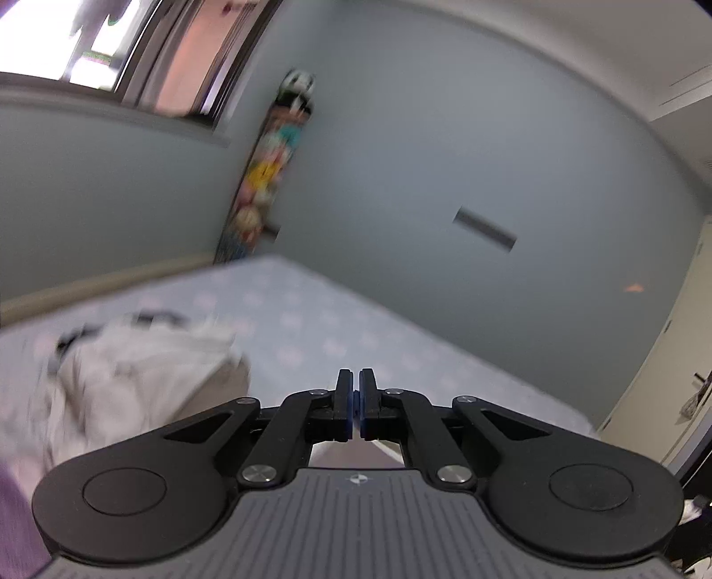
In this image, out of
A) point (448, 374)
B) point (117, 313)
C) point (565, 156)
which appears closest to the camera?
point (117, 313)

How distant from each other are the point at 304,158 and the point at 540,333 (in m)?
2.145

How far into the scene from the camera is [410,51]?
1.938 metres

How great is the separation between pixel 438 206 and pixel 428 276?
487 mm

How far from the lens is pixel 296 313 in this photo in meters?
1.102

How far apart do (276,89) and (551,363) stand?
2.872 meters

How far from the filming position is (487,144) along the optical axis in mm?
1975

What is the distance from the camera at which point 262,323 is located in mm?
930

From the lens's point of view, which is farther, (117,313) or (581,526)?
(117,313)

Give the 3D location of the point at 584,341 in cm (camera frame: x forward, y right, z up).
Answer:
(203.2, 164.7, -30.8)

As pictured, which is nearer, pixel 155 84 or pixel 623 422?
pixel 155 84

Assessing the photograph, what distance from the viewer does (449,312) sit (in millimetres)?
2234

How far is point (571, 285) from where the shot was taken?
2.005 meters

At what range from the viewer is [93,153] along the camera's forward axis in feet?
3.388

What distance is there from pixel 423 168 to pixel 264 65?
1.347 meters

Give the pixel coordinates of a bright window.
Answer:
[89,40]

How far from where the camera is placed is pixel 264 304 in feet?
3.423

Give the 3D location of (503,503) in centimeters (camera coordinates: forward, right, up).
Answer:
(4.9, 2.6, -3.8)
